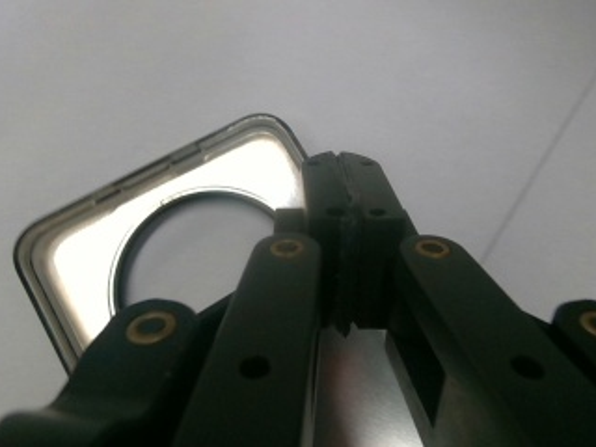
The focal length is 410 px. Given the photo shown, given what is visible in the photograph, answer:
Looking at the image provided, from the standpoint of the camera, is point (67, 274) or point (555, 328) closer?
point (555, 328)

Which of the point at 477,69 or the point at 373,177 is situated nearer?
the point at 373,177

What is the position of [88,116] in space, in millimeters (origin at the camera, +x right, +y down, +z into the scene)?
(-64, -33, 125)

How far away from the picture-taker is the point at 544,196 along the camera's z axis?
0.126 metres

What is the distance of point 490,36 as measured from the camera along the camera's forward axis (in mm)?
137

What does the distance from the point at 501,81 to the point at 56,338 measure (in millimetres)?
158

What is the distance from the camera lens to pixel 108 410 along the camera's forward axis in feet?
0.159

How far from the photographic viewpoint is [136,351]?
0.059 m

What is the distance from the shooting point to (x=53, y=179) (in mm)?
120

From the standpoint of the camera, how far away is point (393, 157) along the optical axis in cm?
12.6

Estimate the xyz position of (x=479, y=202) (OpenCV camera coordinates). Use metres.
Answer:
(0.057, -0.007, 0.125)

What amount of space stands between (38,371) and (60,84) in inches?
3.32

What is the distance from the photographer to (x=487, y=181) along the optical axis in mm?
126

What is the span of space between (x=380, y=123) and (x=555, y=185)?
0.196 ft

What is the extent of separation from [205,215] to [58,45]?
7.3cm

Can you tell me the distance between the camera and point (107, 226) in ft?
0.388

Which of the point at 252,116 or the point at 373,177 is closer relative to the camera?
the point at 373,177

